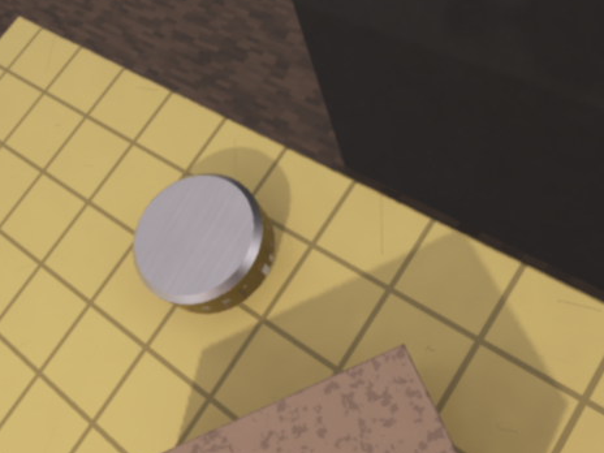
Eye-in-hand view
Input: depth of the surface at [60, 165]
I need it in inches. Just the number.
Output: 15.4
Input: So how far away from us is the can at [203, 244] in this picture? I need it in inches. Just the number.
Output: 11.6
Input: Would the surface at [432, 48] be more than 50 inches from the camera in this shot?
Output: no
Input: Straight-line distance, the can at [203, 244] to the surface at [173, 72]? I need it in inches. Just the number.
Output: 55.7
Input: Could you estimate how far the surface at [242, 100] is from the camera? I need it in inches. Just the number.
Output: 57.9
